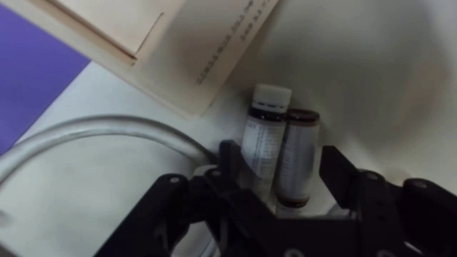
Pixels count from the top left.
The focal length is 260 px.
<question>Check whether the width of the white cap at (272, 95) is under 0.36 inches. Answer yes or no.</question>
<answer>no</answer>
